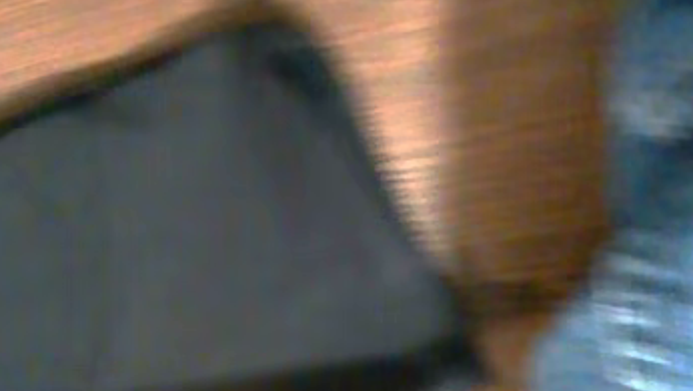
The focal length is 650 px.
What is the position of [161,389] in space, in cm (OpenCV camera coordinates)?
(-6.1, 6.4, 21.0)

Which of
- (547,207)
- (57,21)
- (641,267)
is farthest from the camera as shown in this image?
(547,207)

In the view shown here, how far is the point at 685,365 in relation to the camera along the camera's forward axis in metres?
0.129

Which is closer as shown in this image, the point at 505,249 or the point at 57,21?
the point at 57,21

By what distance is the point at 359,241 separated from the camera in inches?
7.58

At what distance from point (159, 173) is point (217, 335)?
2.19 inches

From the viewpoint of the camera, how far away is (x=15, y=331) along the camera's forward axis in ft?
0.661

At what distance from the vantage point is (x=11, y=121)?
178mm

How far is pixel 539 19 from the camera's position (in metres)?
0.171

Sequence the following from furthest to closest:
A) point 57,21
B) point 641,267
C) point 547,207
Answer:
point 547,207 → point 57,21 → point 641,267

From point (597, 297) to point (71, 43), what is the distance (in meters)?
0.145

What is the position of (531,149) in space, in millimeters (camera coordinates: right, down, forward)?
(51, -13, 183)

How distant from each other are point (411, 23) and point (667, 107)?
0.214 feet

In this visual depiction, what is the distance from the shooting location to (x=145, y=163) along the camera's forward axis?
18.4cm

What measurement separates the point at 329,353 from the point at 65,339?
0.279 ft

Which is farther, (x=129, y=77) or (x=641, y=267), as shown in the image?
(x=129, y=77)

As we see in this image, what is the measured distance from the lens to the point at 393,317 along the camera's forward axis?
7.94 inches

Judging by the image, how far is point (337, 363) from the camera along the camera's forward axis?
207 millimetres

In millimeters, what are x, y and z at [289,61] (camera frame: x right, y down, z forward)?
(-16, -36, 174)

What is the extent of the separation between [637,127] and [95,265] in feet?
0.502

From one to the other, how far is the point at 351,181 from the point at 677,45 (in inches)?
3.44

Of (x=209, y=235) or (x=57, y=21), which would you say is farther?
(x=209, y=235)

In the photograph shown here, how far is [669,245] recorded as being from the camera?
0.419 ft
